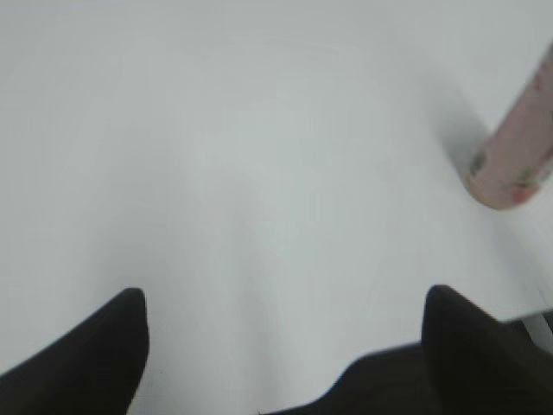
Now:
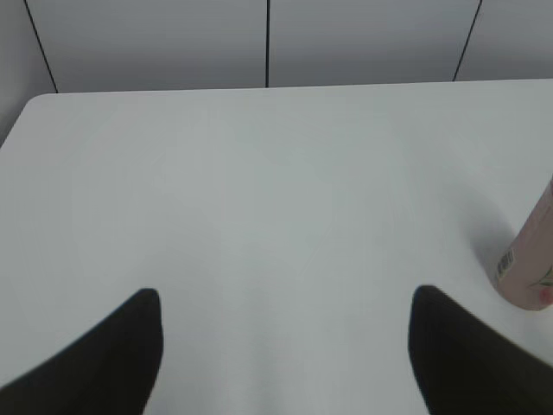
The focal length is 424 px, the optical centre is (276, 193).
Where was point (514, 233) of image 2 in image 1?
[488, 130]
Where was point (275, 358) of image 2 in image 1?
[245, 288]
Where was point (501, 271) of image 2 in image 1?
[474, 173]
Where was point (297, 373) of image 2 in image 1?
[269, 301]
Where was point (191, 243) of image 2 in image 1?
[140, 170]
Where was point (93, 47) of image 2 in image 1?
out of view
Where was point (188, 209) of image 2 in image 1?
[132, 130]
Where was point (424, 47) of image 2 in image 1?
out of view
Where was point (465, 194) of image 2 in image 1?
[437, 88]
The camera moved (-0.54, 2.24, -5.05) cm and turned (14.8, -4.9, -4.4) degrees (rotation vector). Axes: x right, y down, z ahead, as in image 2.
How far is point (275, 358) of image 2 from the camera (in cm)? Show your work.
Same point in image 1: (245, 288)
Lens distortion: small
With the camera's turn undone = (245, 288) rotated by (-14.8, 4.9, 4.4) degrees = (268, 411)
Shift in y = 411 - 358 = 53 px
Pixels from centre = 411 - 193 = 218 px
Depth = (focal length * move down - pixels from centre * move ahead) / shift = (424 * 2.24 - 218 * (-5.05)) / 53 = (949.76 - (-1100.9)) / 53 = 2050.66 / 53 = 38.7 cm
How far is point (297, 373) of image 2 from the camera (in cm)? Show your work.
Same point in image 1: (269, 301)
Lens distortion: small
With the camera's turn undone = (269, 301) rotated by (-14.8, 4.9, 4.4) degrees = (293, 430)
Shift in y = 430 - 373 = 57 px
Pixels from centre = 430 - 193 = 237 px
Depth = (focal length * move down - pixels from centre * move ahead) / shift = (424 * 2.24 - 237 * (-5.05)) / 57 = (949.76 - (-1196.85)) / 57 = 2146.61 / 57 = 37.7 cm
